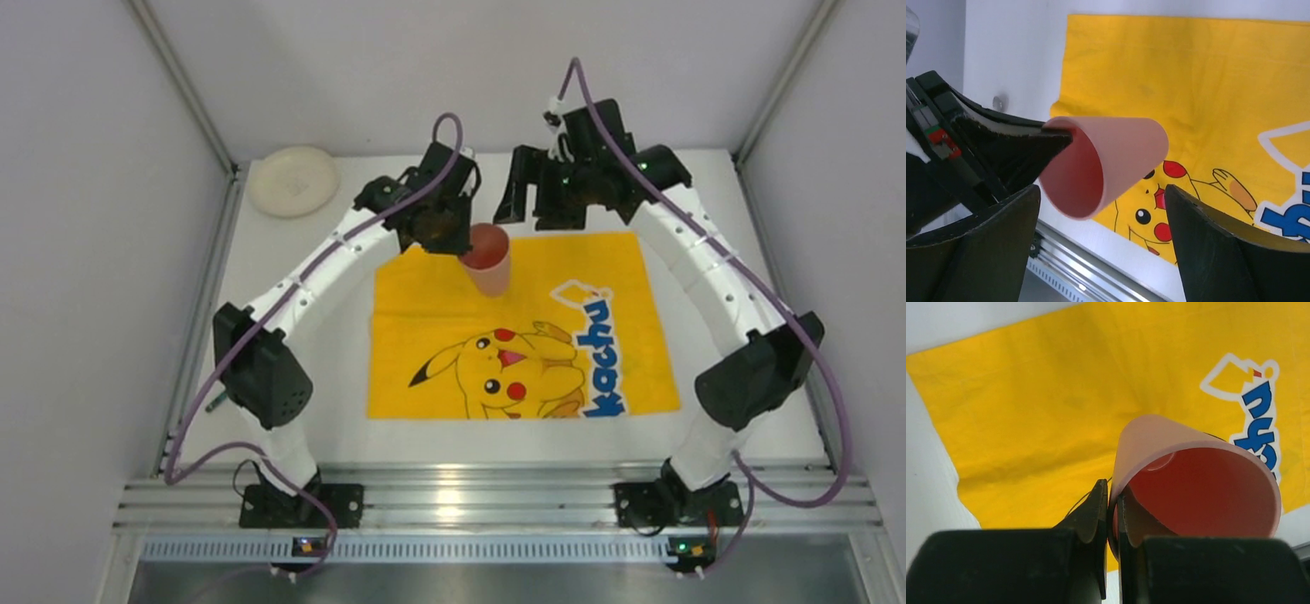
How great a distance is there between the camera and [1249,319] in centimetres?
32.9

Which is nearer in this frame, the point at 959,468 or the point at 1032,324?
the point at 1032,324

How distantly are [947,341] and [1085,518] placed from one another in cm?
30.7

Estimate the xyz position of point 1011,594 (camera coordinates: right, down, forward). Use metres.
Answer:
(-0.012, 0.017, 0.029)

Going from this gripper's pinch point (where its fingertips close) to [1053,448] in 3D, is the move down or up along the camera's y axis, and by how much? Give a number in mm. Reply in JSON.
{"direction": "up", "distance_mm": 26}

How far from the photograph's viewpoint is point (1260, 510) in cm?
13.3

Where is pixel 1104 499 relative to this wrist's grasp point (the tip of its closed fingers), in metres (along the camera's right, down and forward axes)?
(-0.004, 0.001, -0.039)

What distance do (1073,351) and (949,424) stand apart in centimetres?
17.9

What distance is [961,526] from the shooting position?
336 mm

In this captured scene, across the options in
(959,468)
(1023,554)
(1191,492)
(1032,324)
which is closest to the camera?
(1023,554)

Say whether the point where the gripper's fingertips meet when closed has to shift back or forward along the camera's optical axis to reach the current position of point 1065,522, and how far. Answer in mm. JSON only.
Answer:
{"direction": "back", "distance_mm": 65}

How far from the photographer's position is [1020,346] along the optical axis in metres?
0.294

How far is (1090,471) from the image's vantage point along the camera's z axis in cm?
34.4

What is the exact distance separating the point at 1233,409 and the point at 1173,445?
29.4 centimetres

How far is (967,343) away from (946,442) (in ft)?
0.406

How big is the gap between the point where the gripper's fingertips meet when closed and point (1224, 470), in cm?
7.8

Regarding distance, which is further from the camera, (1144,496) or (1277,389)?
(1277,389)

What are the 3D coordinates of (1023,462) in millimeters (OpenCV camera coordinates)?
(-116, 12, 328)

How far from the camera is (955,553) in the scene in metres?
0.032

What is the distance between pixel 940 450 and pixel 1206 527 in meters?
0.319

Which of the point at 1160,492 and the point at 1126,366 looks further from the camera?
the point at 1126,366

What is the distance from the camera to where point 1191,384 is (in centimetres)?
33.8

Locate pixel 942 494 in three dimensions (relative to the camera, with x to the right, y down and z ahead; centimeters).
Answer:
(-22.3, 5.4, 32.2)

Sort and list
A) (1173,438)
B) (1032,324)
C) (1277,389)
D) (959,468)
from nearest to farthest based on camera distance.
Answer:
1. (1173,438)
2. (1032,324)
3. (959,468)
4. (1277,389)

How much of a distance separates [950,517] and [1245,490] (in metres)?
0.358

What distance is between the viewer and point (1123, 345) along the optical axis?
0.312m

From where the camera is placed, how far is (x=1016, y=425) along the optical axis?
12.41 inches
